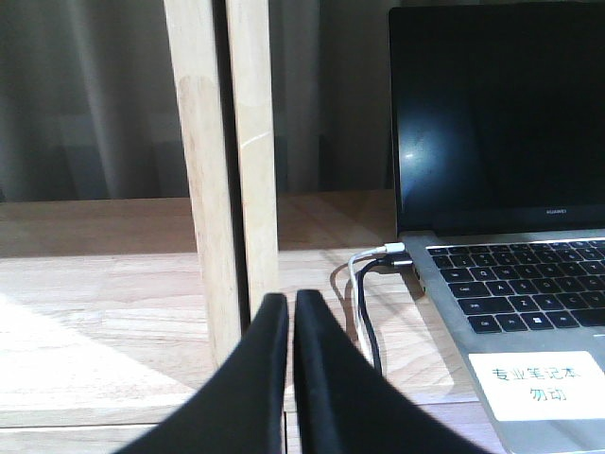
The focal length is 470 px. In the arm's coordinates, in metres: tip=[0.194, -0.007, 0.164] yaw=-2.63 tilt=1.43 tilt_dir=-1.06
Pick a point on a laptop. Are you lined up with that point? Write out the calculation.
Laptop: pixel (498, 84)
Spot straight below the gripper: below the image
Error right in the image ≈ 0.200 m
Error up in the image ≈ 0.351 m
Image right, in the arm's axes = (cos(yaw), sin(yaw)) = (cos(-2.63), sin(-2.63)) = (-0.872, -0.490)
Image up, in the arm's axes = (-sin(yaw), cos(yaw)) = (0.490, -0.872)
Move = error right · image right + error up · image up = 0.200 · (-0.872, -0.490) + 0.351 · (0.490, -0.872) = (-0.002, -0.404) m
Target = tip + move = (0.194, -0.007) + (-0.002, -0.404) = (0.192, -0.411) m
Distance to move = √((-0.002)² + (-0.404)²) = 0.404 m
Lined up (within 0.02 m)? 0.404 ≥ 0.02, so no
